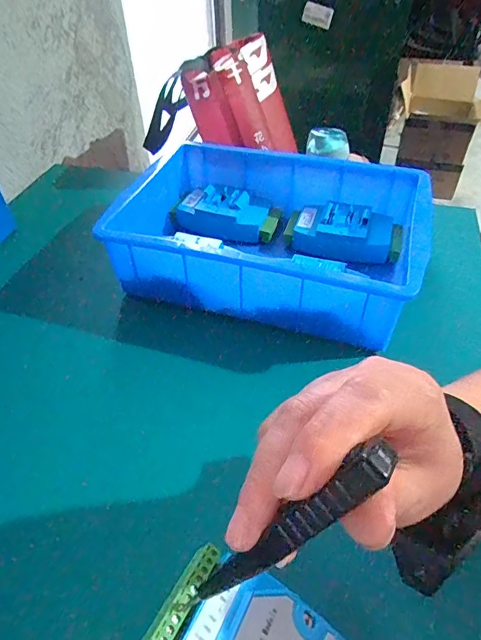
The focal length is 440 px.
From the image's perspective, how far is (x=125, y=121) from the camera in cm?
93.4

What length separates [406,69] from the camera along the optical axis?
1.787 metres

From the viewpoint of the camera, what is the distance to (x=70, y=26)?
72.1cm

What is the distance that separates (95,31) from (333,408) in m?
0.888

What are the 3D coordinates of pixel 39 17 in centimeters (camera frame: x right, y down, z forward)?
(-29.8, -44.9, 65.4)

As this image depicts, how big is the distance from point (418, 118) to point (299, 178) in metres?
1.855

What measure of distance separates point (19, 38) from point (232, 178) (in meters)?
0.386

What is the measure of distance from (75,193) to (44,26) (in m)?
0.244

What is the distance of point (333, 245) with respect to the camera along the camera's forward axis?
474 millimetres

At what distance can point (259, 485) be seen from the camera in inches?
6.17

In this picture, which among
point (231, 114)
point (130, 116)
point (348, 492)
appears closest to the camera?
point (348, 492)

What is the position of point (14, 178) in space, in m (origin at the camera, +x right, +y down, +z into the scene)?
(-0.327, -0.206, 0.640)

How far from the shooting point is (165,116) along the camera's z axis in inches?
30.02

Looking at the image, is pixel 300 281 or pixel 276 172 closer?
pixel 300 281

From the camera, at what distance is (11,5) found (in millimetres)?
600

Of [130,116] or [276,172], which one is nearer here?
[276,172]

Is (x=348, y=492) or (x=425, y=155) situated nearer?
(x=348, y=492)

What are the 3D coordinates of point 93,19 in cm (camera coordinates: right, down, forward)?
(-25.8, -52.9, 77.4)

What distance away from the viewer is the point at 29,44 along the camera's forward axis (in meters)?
0.638

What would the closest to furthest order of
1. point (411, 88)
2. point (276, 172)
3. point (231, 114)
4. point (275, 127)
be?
point (276, 172) < point (231, 114) < point (275, 127) < point (411, 88)

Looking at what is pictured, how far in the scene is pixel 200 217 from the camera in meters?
0.506

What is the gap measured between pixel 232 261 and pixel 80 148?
563 millimetres

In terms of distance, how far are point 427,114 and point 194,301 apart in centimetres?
194.8
